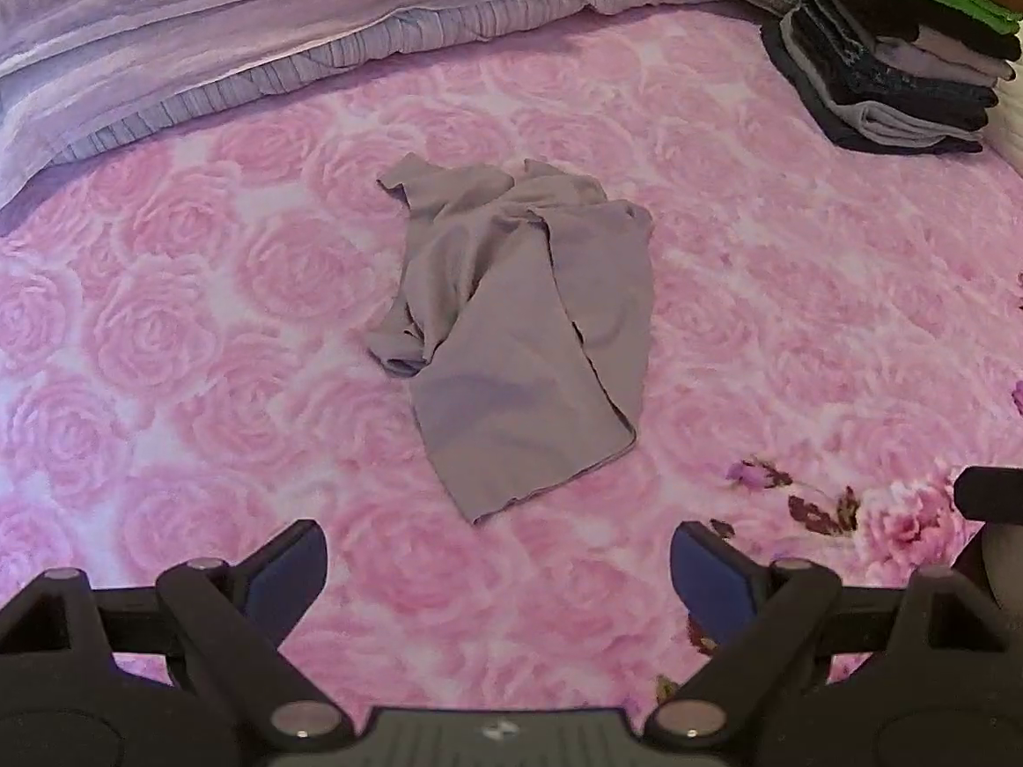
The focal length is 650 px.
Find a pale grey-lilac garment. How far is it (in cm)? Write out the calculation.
Location: (515, 328)
Opposite edges: (374, 331), (648, 351)
Span in the image = sqrt((648 - 374)^2 + (351 - 331)^2) = 275 px
Actual span ≈ 23.4 cm
Distance = focal length * actual span / span in the image = 650 * 23.4 / 275 = 55.3 cm
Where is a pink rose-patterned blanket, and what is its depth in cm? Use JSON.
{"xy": [123, 375], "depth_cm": 48.6}
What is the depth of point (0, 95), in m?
0.49
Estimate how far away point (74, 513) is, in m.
0.42
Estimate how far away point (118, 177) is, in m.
0.60
